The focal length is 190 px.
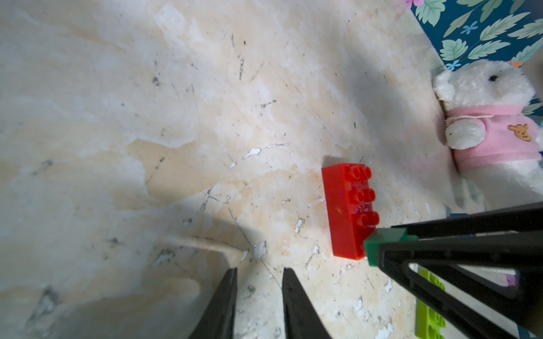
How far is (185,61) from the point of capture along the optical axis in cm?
10.7

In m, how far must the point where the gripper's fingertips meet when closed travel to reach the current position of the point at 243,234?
0.02

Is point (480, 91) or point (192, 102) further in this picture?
point (480, 91)

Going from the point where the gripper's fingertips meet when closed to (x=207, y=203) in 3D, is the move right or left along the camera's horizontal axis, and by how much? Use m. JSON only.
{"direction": "left", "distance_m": 0.029}

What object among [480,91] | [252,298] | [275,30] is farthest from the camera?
[480,91]

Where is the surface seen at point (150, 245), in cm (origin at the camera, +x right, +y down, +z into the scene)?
(-4.9, 3.1, 8.3)

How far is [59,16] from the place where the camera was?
0.262 feet

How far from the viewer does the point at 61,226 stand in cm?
6.9

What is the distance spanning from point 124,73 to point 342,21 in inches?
9.50

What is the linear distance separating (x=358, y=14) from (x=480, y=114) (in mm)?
303

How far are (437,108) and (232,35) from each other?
1.517 ft

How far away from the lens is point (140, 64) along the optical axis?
94 mm

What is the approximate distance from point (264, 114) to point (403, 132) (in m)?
0.24

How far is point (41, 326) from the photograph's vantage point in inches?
2.47

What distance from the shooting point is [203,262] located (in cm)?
9.3

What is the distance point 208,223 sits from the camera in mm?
98

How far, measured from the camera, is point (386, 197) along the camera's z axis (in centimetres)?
20.4

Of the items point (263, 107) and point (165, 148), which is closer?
point (165, 148)

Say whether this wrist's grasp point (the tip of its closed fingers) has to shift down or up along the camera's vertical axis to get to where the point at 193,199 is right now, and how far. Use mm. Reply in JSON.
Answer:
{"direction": "up", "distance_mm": 37}

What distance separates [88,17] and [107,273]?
10.5cm

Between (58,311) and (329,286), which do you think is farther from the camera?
(329,286)

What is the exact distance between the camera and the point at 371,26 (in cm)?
27.0

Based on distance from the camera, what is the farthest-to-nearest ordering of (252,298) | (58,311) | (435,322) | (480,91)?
1. (480,91)
2. (435,322)
3. (252,298)
4. (58,311)

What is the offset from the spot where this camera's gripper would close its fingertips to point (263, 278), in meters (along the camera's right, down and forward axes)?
(0.001, 0.008, 0.014)

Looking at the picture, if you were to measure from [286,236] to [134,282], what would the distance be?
0.267ft

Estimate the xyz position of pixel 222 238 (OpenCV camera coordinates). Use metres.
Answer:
(-0.021, 0.034, 0.100)

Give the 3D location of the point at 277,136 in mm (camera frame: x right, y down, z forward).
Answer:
(11, -22, 134)
